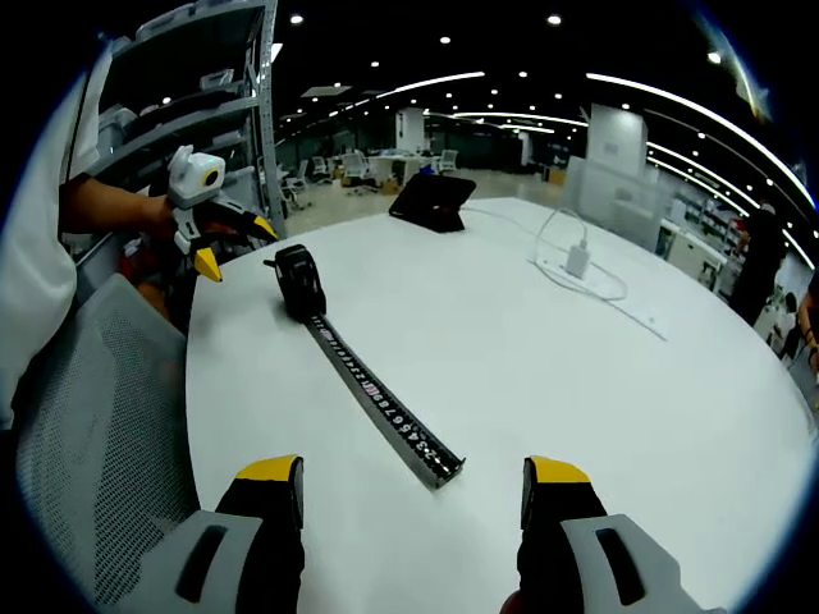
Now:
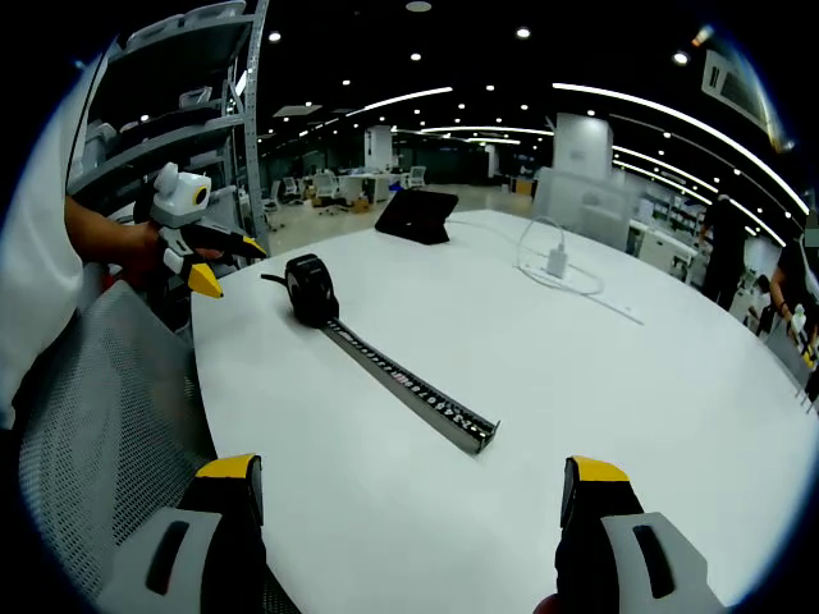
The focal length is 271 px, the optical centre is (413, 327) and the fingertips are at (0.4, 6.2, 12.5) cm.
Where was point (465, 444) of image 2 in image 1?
[425, 475]
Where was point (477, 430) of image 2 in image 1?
[441, 462]
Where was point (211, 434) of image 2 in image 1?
[188, 430]
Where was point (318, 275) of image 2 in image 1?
[302, 268]
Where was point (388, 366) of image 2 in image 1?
[361, 373]
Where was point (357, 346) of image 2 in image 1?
[335, 347]
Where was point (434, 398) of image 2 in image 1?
[401, 418]
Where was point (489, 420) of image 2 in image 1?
[455, 454]
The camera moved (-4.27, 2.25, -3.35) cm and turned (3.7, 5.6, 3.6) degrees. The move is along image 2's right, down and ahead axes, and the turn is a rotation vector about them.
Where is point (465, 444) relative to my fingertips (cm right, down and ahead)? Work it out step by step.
Match in image 1: (425, 475)
Lens distortion: noticeable, but triangulation still works here
With the camera's turn undone = (425, 475) rotated by (-3.7, -5.6, -3.6) degrees = (409, 498)
Parallax in x = 409 − 465 = -56 px
Pixels from centre = 409 − 413 = -4 px
Depth = (focal length × move right − pixels from centre × move ahead) ÷ parallax = (271 × (-4.27) − (-4) × (-3.35)) ÷ (-56) = (-1157.17 − 13.4) ÷ (-56) = -1170.57 ÷ (-56) = 20.9 cm
Right of the camera ≈ 4.3 cm
Down from the camera ≈ 9.8 cm
From the fingertips = (right, down, depth) − fingertips = (4.3, 9.8, 20.9) − (0.4, 6.2, 12.5) = (3.9, 3.6, 8.4) cm
Between the fingers? no
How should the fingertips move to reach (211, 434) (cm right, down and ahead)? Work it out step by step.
Match in image 1: (188, 430)
Lens distortion: too large to triangulate
Depth by eye ≈ 19.2 cm
Right of the camera ≈ -19.3 cm
Down from the camera ≈ 10.3 cm
From the fingertips = (right, down, depth) − fingertips = (-19.3, 10.3, 19.2) − (0.4, 6.2, 12.5) = (-19.7, 4.1, 6.7) cm
Between the fingers? no
